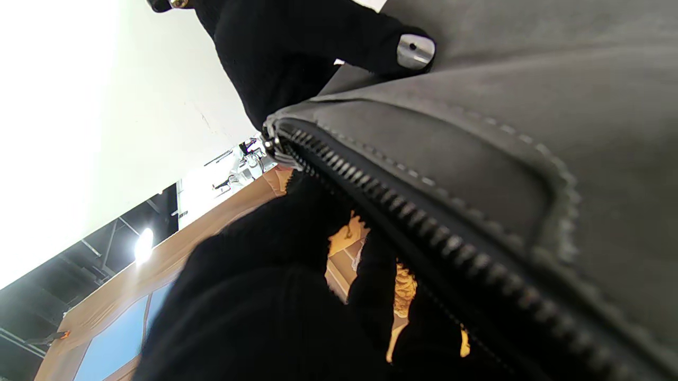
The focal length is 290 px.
Operator: If I'm looking through this camera, how far away is the spot at pixel 302,24? [cm] Return JSON.
Robot: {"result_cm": 11.2}
Operator: Let me know the depth of the spot at pixel 11,333. [cm] Return JSON.
Robot: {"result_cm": 201.3}
Operator: Compute the depth of the spot at pixel 130,299 in camera coordinates. [cm] Return JSON.
Robot: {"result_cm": 100.4}
Operator: Along the viewing direction, how far away is the spot at pixel 145,153? [cm] Return JSON.
Robot: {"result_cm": 115.5}
Operator: Looking at this photo, would you say the spot at pixel 110,356 is nearer to the camera than the spot at pixel 78,124? Return JSON.
Robot: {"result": true}
Operator: The spot at pixel 114,286 — depth? [cm] Return JSON.
Robot: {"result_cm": 114.0}
Operator: Next, the distance between the spot at pixel 145,153 and the spot at pixel 130,299. [cm] Return JSON.
Robot: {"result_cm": 55.5}
